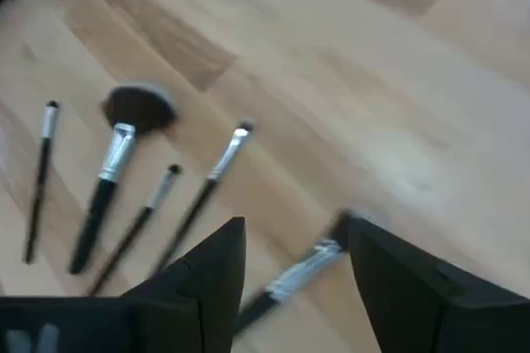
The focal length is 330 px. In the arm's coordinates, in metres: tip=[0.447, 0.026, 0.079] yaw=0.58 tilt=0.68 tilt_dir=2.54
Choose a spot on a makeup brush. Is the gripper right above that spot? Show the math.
Makeup brush: pixel (52, 110)
Spot straight below the gripper: (328, 242)
Offset right in the picture: about -0.239 m
Offset up in the picture: about 0.118 m
Picture right, in the arm's axes = (cos(yaw), sin(yaw)) = (cos(0.58), sin(0.58)) = (0.836, 0.548)
Picture up, in the arm's axes = (-sin(yaw), cos(yaw)) = (-0.548, 0.836)
Move = offset right * picture right + offset up * picture up = -0.239 * (0.836, 0.548) + 0.118 * (-0.548, 0.836) = (-0.264, -0.032) m
Target = tip + move = (0.447, 0.026) + (-0.264, -0.032) = (0.183, -0.006) m
Length of the move = sqrt((-0.264)^2 + (-0.032)^2) = 0.266 m
Lined up (within 0.02 m)? 0.266 >= 0.02, so no
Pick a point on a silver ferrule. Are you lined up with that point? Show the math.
Silver ferrule: pixel (121, 146)
Spot straight below the gripper: (328, 242)
Offset right in the picture: about -0.153 m
Offset up in the picture: about 0.074 m
Picture right, in the arm's axes = (cos(yaw), sin(yaw)) = (cos(0.58), sin(0.58)) = (0.836, 0.548)
Picture up, in the arm's axes = (-sin(yaw), cos(yaw)) = (-0.548, 0.836)
Move = offset right * picture right + offset up * picture up = -0.153 * (0.836, 0.548) + 0.074 * (-0.548, 0.836) = (-0.168, -0.022) m
Target = tip + move = (0.447, 0.026) + (-0.168, -0.022) = (0.279, 0.004) m
Length of the move = sqrt((-0.168)^2 + (-0.022)^2) = 0.169 m
Lined up (within 0.02 m)? 0.169 >= 0.02, so no
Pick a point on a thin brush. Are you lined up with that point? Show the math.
Thin brush: pixel (155, 201)
Spot straight below the gripper: (328, 242)
Offset right in the picture: about -0.122 m
Offset up in the picture: about 0.031 m
Picture right, in the arm's axes = (cos(yaw), sin(yaw)) = (cos(0.58), sin(0.58)) = (0.836, 0.548)
Picture up, in the arm's axes = (-sin(yaw), cos(yaw)) = (-0.548, 0.836)
Move = offset right * picture right + offset up * picture up = -0.122 * (0.836, 0.548) + 0.031 * (-0.548, 0.836) = (-0.119, -0.041) m
Target = tip + move = (0.447, 0.026) + (-0.119, -0.041) = (0.328, -0.015) m
Length of the move = sqrt((-0.119)^2 + (-0.041)^2) = 0.126 m
Lined up (within 0.02 m)? 0.126 >= 0.02, so no
